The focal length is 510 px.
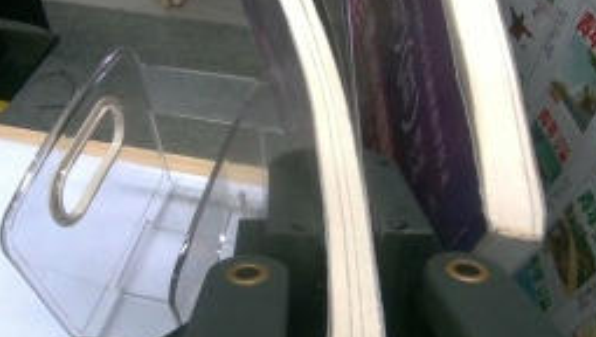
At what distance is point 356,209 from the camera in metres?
0.077

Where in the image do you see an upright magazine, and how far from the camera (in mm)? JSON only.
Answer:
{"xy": [344, 228], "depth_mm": 75}

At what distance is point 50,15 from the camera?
1.651m

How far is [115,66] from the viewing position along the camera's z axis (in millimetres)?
291

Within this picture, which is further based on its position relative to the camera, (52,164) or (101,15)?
(101,15)

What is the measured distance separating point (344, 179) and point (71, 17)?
181.0cm

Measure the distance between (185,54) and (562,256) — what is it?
4.863ft

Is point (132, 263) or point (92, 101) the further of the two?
point (132, 263)

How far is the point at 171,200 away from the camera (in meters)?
0.400

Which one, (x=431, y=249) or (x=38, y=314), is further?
(x=38, y=314)

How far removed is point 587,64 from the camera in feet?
0.459

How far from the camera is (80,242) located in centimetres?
28.7

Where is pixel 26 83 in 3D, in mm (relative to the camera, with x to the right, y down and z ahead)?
(-781, -246, 1429)

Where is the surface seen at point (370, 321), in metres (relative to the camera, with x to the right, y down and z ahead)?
(0.009, 0.020, 0.068)

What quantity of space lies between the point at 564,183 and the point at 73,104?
0.225 meters

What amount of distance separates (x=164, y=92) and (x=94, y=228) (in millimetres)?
95

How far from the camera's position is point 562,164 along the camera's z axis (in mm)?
158

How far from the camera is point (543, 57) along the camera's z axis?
15.9 cm
